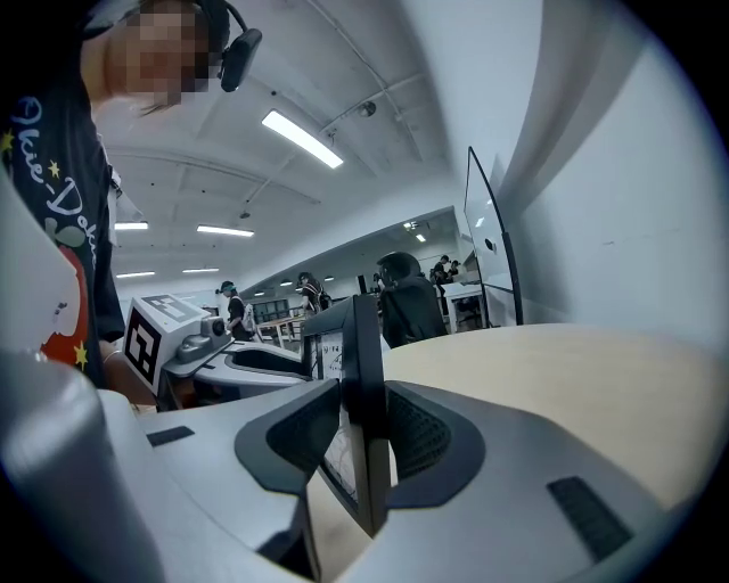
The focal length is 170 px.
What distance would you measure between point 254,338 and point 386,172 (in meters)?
3.664

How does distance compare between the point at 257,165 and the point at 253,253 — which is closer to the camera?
the point at 257,165

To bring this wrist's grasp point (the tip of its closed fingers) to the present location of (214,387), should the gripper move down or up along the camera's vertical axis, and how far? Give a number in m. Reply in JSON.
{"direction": "down", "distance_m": 0.028}

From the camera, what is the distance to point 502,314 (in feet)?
6.411

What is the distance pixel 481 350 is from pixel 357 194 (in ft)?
11.711

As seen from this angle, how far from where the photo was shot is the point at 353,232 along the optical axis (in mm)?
3391

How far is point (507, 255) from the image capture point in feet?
2.361

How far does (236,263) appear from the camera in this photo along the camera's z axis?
505.0cm

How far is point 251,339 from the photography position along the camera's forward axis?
2200 millimetres

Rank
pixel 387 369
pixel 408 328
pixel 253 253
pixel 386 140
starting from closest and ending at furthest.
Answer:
pixel 387 369 → pixel 408 328 → pixel 386 140 → pixel 253 253

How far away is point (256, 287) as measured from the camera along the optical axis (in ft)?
16.660

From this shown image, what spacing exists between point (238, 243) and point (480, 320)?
22.333 ft

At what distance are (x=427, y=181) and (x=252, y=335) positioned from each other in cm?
371.4

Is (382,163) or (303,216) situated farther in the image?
(303,216)

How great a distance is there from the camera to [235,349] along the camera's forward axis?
0.165 m

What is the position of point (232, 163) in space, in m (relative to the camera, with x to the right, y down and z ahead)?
(-1.995, -2.046, 1.887)

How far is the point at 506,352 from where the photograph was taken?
0.390 m

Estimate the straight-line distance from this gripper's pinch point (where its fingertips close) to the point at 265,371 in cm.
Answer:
8.3

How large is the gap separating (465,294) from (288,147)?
332.2 centimetres

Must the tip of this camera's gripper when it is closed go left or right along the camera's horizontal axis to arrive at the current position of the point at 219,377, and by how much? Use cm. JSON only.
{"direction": "left", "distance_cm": 11.2}

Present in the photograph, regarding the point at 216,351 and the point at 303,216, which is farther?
the point at 303,216

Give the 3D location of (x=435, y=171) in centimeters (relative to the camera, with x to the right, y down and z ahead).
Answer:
(125.5, -210.3, 240.8)

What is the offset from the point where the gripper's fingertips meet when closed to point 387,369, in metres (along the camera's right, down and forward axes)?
(0.089, 0.182, 0.405)

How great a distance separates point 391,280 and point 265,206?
401.3 centimetres

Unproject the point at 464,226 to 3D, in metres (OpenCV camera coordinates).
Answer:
(1.621, -1.095, 2.372)

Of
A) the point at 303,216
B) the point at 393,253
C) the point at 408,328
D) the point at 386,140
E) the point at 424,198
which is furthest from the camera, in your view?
the point at 303,216

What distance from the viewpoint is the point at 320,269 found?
4919 mm
